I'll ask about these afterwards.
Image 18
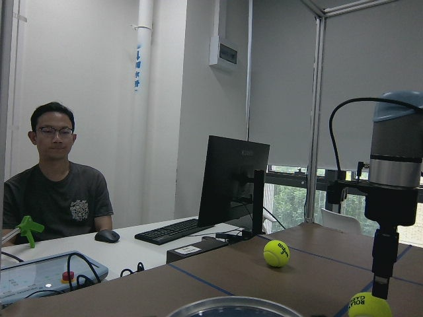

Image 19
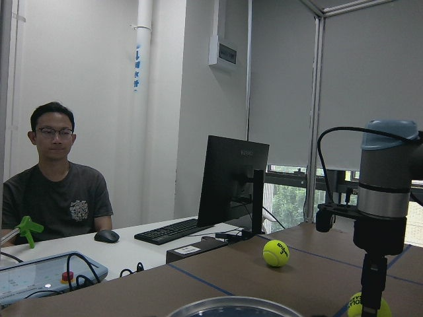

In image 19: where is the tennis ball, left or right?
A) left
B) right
B
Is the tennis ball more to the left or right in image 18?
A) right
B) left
A
